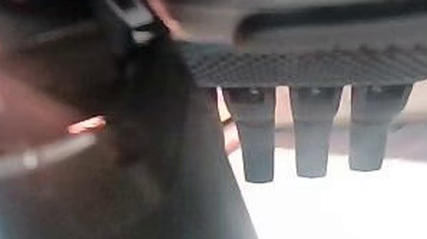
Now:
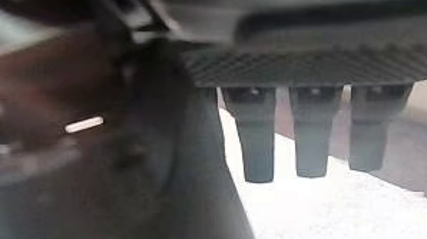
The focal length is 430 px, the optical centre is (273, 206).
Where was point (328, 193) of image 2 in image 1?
out of view
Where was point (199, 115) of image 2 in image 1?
on the gripper
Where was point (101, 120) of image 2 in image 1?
moved
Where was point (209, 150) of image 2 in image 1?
on the gripper
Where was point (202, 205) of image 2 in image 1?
on the gripper
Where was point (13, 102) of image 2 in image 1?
on the gripper
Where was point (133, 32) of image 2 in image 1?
on the gripper
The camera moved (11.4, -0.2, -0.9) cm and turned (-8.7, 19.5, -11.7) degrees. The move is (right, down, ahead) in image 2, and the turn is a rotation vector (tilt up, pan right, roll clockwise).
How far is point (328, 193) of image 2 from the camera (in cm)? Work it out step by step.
Match in image 1: out of view, so can't triangulate
Depth by eye ≈ 81.1 cm
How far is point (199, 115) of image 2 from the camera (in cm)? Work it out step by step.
Match in image 1: it moves with the camera, so can't triangulate
Depth by eye ≈ 6.1 cm
